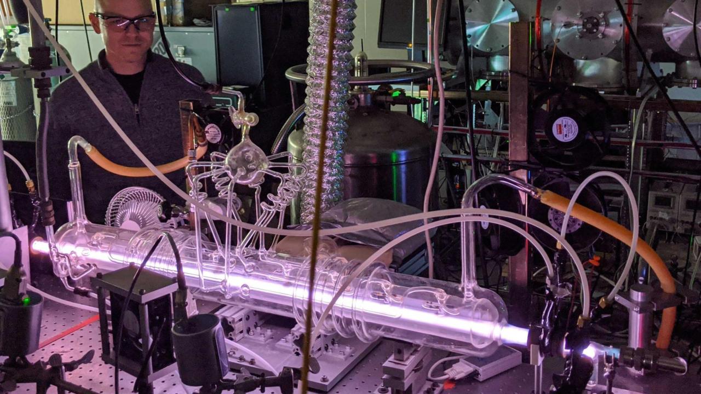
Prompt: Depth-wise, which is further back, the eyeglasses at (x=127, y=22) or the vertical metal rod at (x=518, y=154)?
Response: eyeglasses

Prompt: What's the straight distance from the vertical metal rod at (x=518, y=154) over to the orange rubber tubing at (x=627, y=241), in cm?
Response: 47

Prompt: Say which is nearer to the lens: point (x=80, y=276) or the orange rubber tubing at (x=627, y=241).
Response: orange rubber tubing at (x=627, y=241)

